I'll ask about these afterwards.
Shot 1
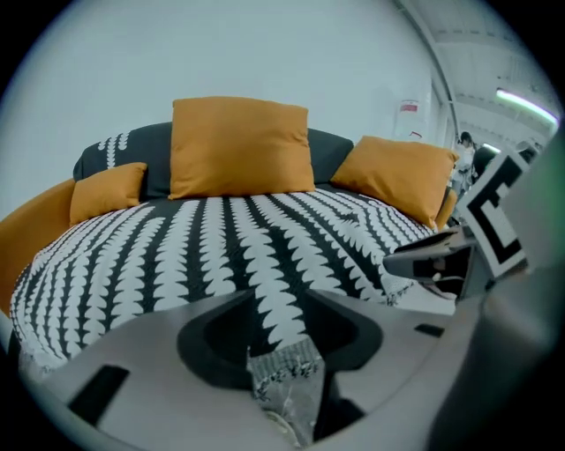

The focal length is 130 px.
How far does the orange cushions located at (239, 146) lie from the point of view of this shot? approximately 350 mm
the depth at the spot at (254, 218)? approximately 245 mm
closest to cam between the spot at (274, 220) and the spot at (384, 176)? the spot at (274, 220)
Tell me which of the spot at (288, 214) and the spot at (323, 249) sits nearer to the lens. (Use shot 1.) the spot at (323, 249)
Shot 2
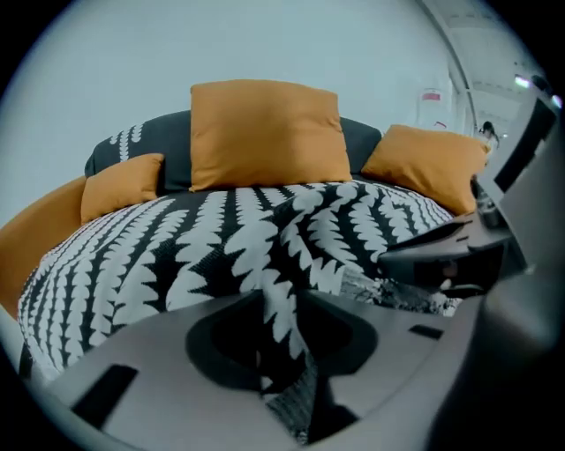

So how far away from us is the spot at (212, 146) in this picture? approximately 308 mm
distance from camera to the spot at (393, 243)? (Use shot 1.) approximately 193 mm
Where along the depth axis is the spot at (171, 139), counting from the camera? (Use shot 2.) approximately 343 mm
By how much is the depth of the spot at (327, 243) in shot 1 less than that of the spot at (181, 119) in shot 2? 145 mm
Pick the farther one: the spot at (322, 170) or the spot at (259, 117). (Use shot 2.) the spot at (322, 170)
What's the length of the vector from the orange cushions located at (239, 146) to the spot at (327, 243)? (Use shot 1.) approximately 366 mm
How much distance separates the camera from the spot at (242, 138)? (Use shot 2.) approximately 307 mm
